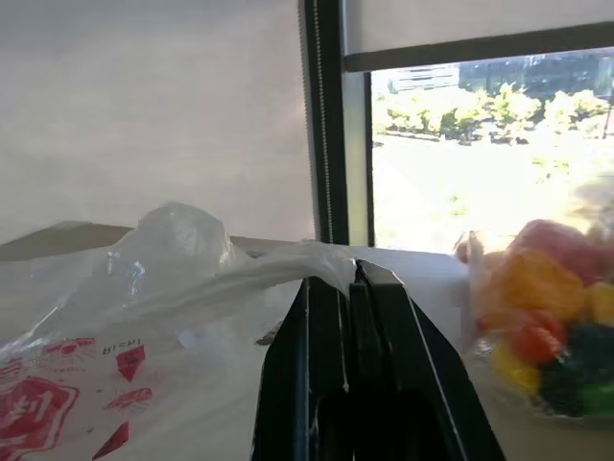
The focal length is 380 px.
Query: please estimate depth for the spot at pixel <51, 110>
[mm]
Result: 836 millimetres
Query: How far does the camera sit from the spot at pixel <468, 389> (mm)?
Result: 60 millimetres
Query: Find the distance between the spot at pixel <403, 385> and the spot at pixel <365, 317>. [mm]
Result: 16 millimetres
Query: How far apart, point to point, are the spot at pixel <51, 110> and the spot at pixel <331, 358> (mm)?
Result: 1000 millimetres
